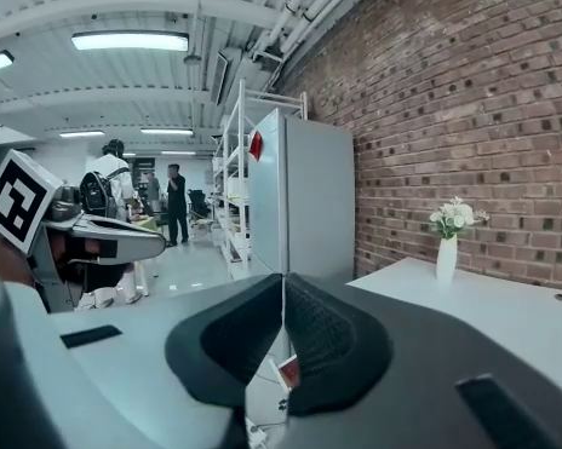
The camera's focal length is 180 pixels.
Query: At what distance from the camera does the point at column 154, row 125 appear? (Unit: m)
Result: That's 3.746 metres.
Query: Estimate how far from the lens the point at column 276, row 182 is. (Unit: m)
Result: Looks like 0.862 metres.
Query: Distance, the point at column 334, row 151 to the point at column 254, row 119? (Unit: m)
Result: Close to 1.078 metres.
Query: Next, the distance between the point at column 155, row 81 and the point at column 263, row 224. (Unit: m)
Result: approx 3.170 metres
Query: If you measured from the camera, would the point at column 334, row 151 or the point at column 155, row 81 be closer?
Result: The point at column 334, row 151, I think.
